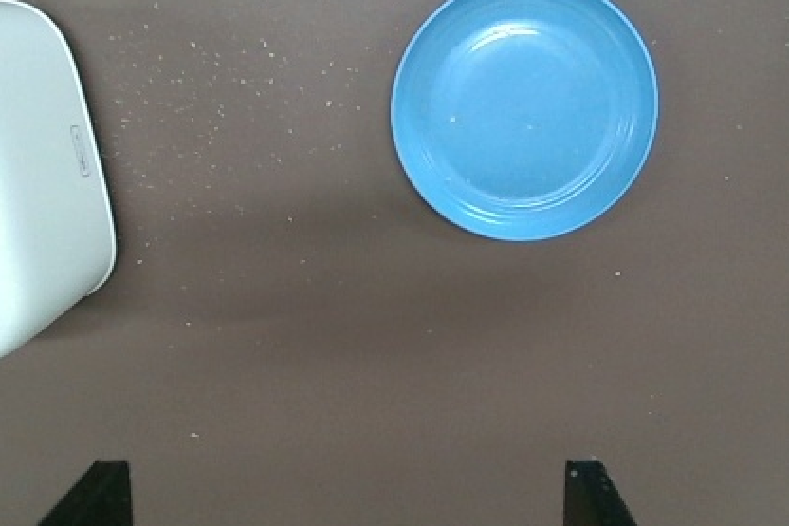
the toaster at (12, 116) offset left or right (centimetres; positive means right) = -22.3
the toaster at (12, 116) up/down offset (gripper frame) (centimetres; use signs: + is up) = 8.6
